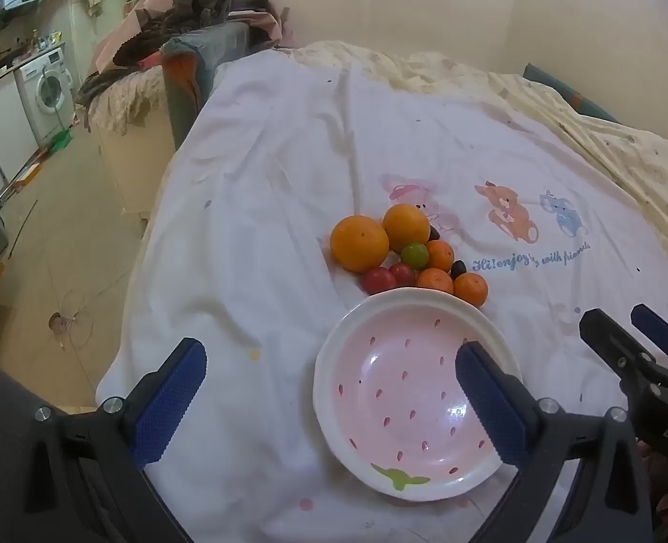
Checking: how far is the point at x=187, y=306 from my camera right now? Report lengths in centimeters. 24.2 centimeters
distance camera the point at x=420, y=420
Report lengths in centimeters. 22.9 centimeters
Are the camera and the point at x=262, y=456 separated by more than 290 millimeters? no
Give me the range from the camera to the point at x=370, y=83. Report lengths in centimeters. 66.8 centimeters
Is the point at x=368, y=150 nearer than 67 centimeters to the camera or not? yes
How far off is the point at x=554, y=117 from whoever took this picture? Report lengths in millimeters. 732 millimeters
